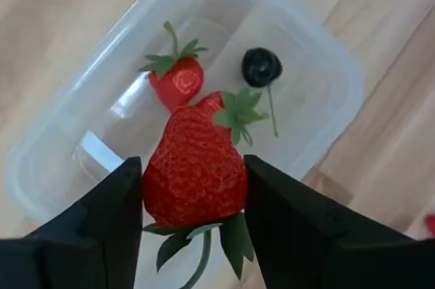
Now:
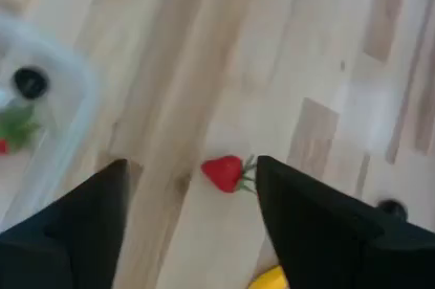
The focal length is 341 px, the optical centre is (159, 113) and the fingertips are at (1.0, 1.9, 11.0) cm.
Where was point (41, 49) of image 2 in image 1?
[283, 20]
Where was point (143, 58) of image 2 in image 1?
[394, 62]
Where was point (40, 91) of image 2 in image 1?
[272, 78]
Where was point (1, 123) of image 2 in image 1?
[227, 107]
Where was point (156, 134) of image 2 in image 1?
[381, 161]
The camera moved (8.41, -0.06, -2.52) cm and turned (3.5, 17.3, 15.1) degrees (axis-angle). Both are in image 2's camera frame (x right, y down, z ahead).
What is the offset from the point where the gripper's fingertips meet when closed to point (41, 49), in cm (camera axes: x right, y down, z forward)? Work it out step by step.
Same point in image 1: (283, 20)
Lens distortion: small
With the camera's turn undone = (283, 20) rotated by (-3.5, -17.3, -15.1) degrees = (152, 32)
Parallax in x = 152 - 41 = 111 px
Pixels from centre = 152 - 159 = -7 px
Depth = (focal length · move right - pixels from centre · move ahead) / parallax = (341 · 8.41 - (-7) · (-2.52)) / 111 = (2867.81 - 17.64) / 111 = 2850.17 / 111 = 25.7 cm
Right of the camera = (x - centre x) · depth / focal length = (41 - 159) · 25.7 / 341 = -8.9 cm
Down from the camera = (y - centre y) · depth / focal length = (49 - 113) · 25.7 / 341 = -4.8 cm
From the fingertips = (right, down, depth) - fingertips = (-8.9, -4.8, 25.7) - (1.0, 1.9, 11.0) = (-9.9, -6.7, 14.7) cm
Between the fingers? no
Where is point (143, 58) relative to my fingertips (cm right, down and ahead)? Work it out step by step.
Same point in image 1: (394, 62)
Lens distortion: small
With the camera's turn undone = (394, 62) rotated by (-3.5, -17.3, -15.1) degrees = (250, 50)
Parallax in x = 250 - 143 = 107 px
Pixels from centre = 250 - 159 = 91 px
Depth = (focal length · move right - pixels from centre · move ahead) / parallax = (341 · 8.41 - 91 · (-2.52)) / 107 = (2867.81 - (-229.32)) / 107 = 3097.13 / 107 = 28.9 cm
Right of the camera = (x - centre x) · depth / focal length = (143 - 159) · 28.9 / 341 = -1.4 cm
Down from the camera = (y - centre y) · depth / focal length = (58 - 113) · 28.9 / 341 = -4.7 cm
From the fingertips = (right, down, depth) - fingertips = (-1.4, -4.7, 28.9) - (1.0, 1.9, 11.0) = (-2.4, -6.6, 17.9) cm
Between the fingers? no
